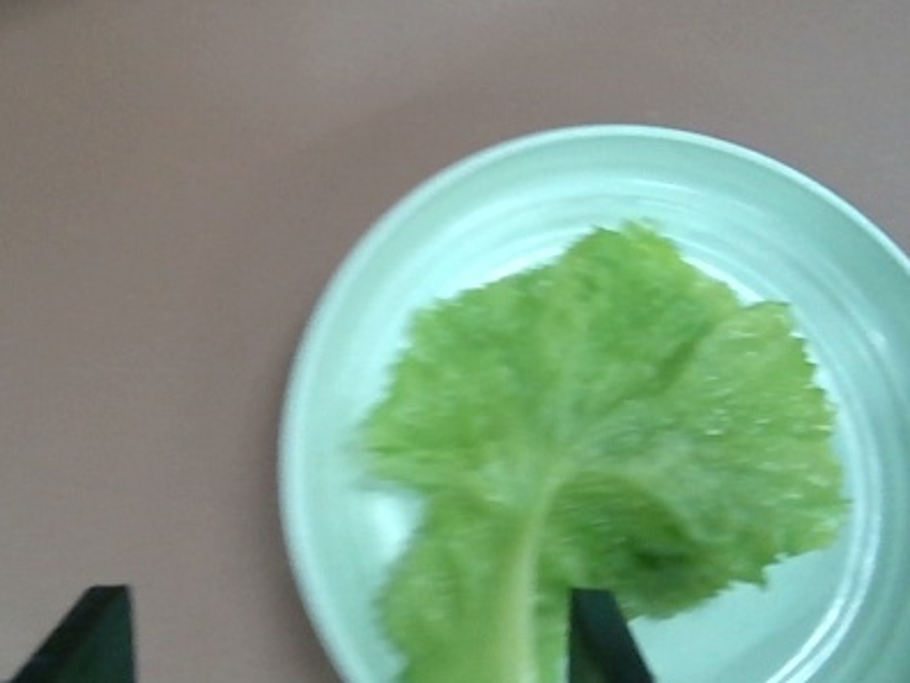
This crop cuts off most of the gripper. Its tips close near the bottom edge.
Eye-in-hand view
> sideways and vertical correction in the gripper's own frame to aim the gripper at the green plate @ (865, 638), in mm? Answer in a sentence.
Move the gripper 139 mm to the right and 35 mm down.
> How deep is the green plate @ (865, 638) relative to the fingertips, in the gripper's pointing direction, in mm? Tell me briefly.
About 80 mm along the axis.
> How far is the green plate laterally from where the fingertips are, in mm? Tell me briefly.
Approximately 139 mm to the right.
